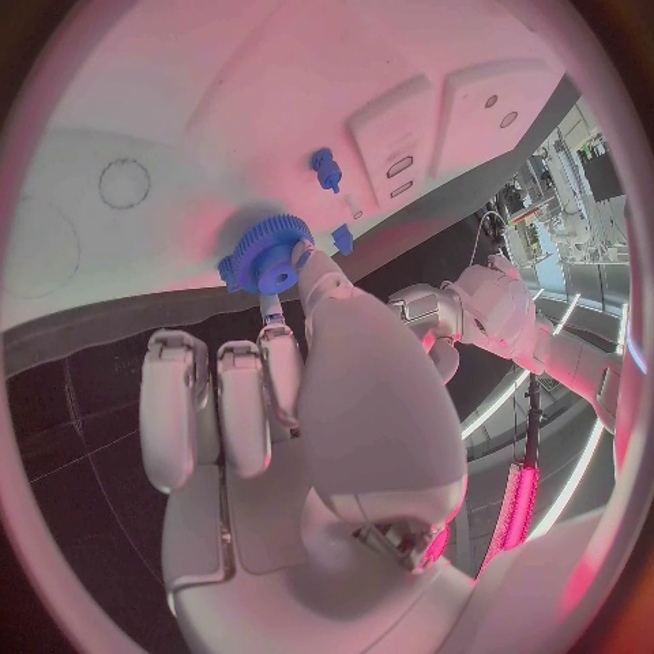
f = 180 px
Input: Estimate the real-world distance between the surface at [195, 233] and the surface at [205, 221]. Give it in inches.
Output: Estimated: 0.4 inches.
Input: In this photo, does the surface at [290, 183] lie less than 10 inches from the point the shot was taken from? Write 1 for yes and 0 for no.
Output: 1
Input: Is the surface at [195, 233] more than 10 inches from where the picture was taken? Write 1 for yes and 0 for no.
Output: 0
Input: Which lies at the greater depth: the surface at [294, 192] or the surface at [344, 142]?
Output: The more distant is the surface at [294, 192].
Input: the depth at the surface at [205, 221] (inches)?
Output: Approximately 3.8 inches.
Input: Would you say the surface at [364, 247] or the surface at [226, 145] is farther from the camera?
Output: The surface at [364, 247] lies farther out.
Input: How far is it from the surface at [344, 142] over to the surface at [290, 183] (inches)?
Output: They're about 1.6 inches apart.
